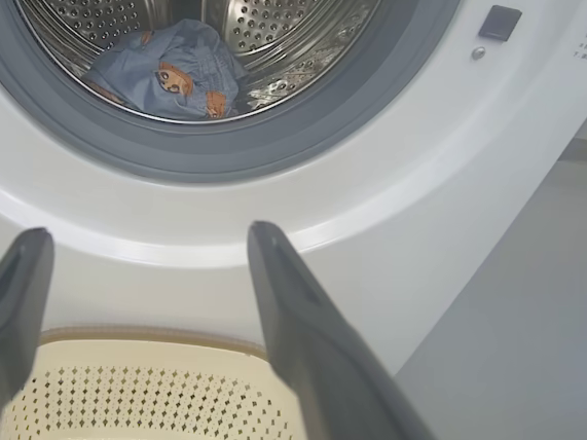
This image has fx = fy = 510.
Q1. What's the depth of the surface at 171,360 in this frame? [inches]
A1. 18.6 inches

Q2. What's the depth of the clothes located at 170,72 in this frame? [inches]
A2. 17.5 inches

Q3. What's the depth of the surface at 203,110 in this frame? [inches]
A3. 17.6 inches

